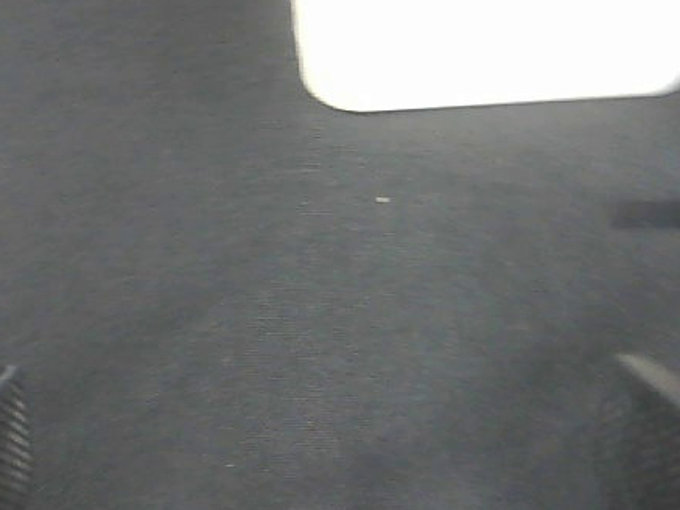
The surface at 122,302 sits 0.376 meters from the camera.
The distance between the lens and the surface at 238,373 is 0.361 meters.
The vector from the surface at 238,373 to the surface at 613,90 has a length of 0.270 meters.
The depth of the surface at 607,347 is 0.377 meters.
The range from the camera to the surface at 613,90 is 0.454 meters.
